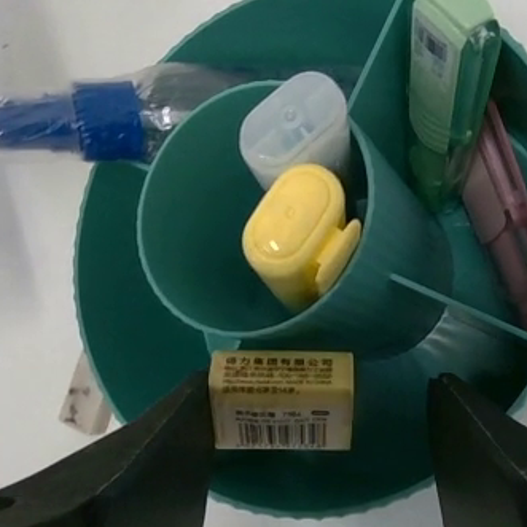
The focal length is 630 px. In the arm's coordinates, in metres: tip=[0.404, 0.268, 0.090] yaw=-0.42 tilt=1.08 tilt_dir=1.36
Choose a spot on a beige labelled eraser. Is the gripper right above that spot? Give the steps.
Beige labelled eraser: pixel (282, 400)
Spot straight below the gripper: (321, 391)
Gap right in the image ≈ -0.003 m
Gap up in the image ≈ -0.003 m
Image right, in the arm's axes = (cos(yaw), sin(yaw)) = (cos(-0.42), sin(-0.42)) = (0.913, -0.408)
Image up, in the arm's axes = (-sin(yaw), cos(yaw)) = (0.408, 0.913)
Move = gap right × image right + gap up × image up = -0.003 × (0.913, -0.408) + (-0.003) × (0.408, 0.913) = (-0.004, -0.002) m
Target = tip + move = (0.404, 0.268) + (-0.004, -0.002) = (0.400, 0.266) m
Length of the move = √((-0.004)² + (-0.002)²) = 0.004 m
Lined up (within 0.02 m)? 0.004 < 0.02, so yes
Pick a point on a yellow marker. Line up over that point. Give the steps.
Yellow marker: pixel (298, 234)
Spot straight below the gripper: (321, 391)
Gap right in the image ≈ 0.008 m (as if seen from straight overhead; perspective puts the point's pixel left of the landing spot)
Gap up in the image ≈ 0.028 m
Image right, in the arm's axes = (cos(yaw), sin(yaw)) = (cos(-0.42), sin(-0.42)) = (0.913, -0.408)
Image up, in the arm's axes = (-sin(yaw), cos(yaw)) = (0.408, 0.913)
Move = gap right × image right + gap up × image up = 0.008 × (0.913, -0.408) + 0.028 × (0.408, 0.913) = (0.019, 0.022) m
Target = tip + move = (0.404, 0.268) + (0.019, 0.022) = (0.423, 0.290) m
Length of the move = √(0.019² + 0.022²) = 0.029 m
Lined up to begin with (within 0.02 m)? 0.029 ≥ 0.02, so no
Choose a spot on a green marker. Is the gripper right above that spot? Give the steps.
Green marker: pixel (452, 70)
Spot straight below the gripper: (321, 391)
Gap right in the image ≈ 0.033 m
Gap up in the image ≈ 0.080 m
Image right, in the arm's axes = (cos(yaw), sin(yaw)) = (cos(-0.42), sin(-0.42)) = (0.913, -0.408)
Image up, in the arm's axes = (-sin(yaw), cos(yaw)) = (0.408, 0.913)
Move = gap right × image right + gap up × image up = 0.033 × (0.913, -0.408) + 0.080 × (0.408, 0.913) = (0.063, 0.060) m
Target = tip + move = (0.404, 0.268) + (0.063, 0.060) = (0.467, 0.328) m
Length of the move = √(0.063² + 0.060²) = 0.087 m
Lined up (within 0.02 m)? 0.087 ≥ 0.02, so no
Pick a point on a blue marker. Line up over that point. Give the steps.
Blue marker: pixel (75, 120)
Spot straight below the gripper: (321, 391)
Gap right in the image ≈ -0.067 m
Gap up in the image ≈ 0.074 m
Image right, in the arm's axes = (cos(yaw), sin(yaw)) = (cos(-0.42), sin(-0.42)) = (0.913, -0.408)
Image up, in the arm's axes = (-sin(yaw), cos(yaw)) = (0.408, 0.913)
Move = gap right × image right + gap up × image up = -0.067 × (0.913, -0.408) + 0.074 × (0.408, 0.913) = (-0.031, 0.095) m
Target = tip + move = (0.404, 0.268) + (-0.031, 0.095) = (0.373, 0.363) m
Length of the move = √((-0.031)² + 0.095²) = 0.100 m
Lined up to begin with (within 0.02 m)? 0.100 ≥ 0.02, so no
